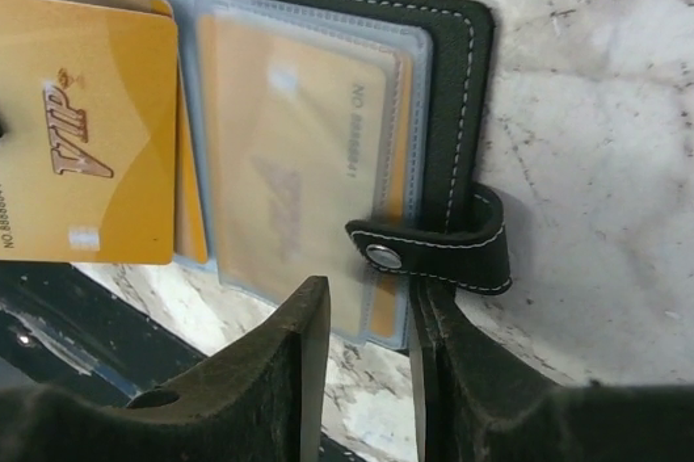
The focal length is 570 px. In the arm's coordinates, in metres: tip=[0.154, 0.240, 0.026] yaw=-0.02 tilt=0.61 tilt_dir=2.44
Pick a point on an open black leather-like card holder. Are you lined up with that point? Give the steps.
Open black leather-like card holder: pixel (451, 57)
Going straight down, the gripper lands at: (382, 275)
Gap right in the picture ≈ 0.018 m
Gap up in the picture ≈ 0.060 m
Picture right, in the arm's axes = (cos(yaw), sin(yaw)) = (cos(-0.02), sin(-0.02)) = (1.000, -0.020)
Picture up, in the arm's axes = (-sin(yaw), cos(yaw)) = (0.020, 1.000)
Move = gap right × picture right + gap up × picture up = 0.018 × (1.000, -0.020) + 0.060 × (0.020, 1.000) = (0.019, 0.060) m
Goal = tip + move = (0.154, 0.240) + (0.019, 0.060) = (0.173, 0.300) m
Distance to move = √(0.019² + 0.060²) = 0.063 m
Lined up (within 0.02 m)? 0.063 ≥ 0.02, so no
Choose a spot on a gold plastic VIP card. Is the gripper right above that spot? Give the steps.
Gold plastic VIP card: pixel (59, 134)
Going straight down, the gripper lands at: (382, 275)
Gap right in the picture ≈ -0.086 m
Gap up in the picture ≈ 0.034 m
Picture right, in the arm's axes = (cos(yaw), sin(yaw)) = (cos(-0.02), sin(-0.02)) = (1.000, -0.020)
Picture up, in the arm's axes = (-sin(yaw), cos(yaw)) = (0.020, 1.000)
Move = gap right × picture right + gap up × picture up = -0.086 × (1.000, -0.020) + 0.034 × (0.020, 1.000) = (-0.085, 0.036) m
Goal = tip + move = (0.154, 0.240) + (-0.085, 0.036) = (0.069, 0.276) m
Distance to move = √((-0.085)² + 0.036²) = 0.092 m
Lined up (within 0.02 m)? 0.092 ≥ 0.02, so no
